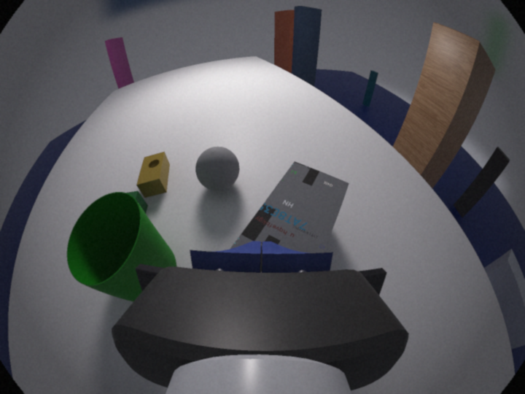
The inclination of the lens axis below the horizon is 51 deg.
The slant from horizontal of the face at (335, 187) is 0 deg.
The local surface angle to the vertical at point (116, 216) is 3 deg.
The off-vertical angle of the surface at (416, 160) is 0 deg.
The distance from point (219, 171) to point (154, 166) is 146 millimetres.
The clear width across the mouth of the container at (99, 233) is 102 millimetres.
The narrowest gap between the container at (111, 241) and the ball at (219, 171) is 93 millimetres.
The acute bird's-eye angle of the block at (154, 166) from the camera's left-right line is 75 deg.
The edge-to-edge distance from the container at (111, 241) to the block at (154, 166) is 83 millimetres.
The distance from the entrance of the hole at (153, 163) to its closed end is 8 millimetres.
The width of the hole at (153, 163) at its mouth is 22 millimetres.
